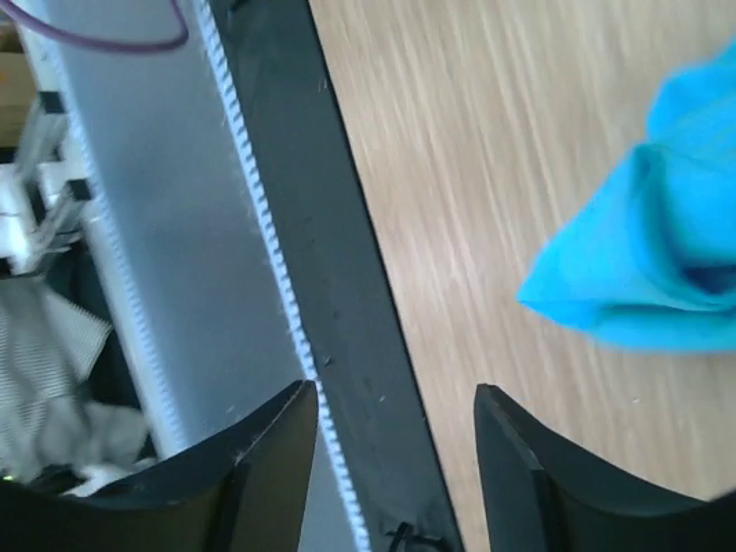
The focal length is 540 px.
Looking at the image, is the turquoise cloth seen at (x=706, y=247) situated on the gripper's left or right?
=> right
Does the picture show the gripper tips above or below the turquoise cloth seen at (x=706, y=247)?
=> below
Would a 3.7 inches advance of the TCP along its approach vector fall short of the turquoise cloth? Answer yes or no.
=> no
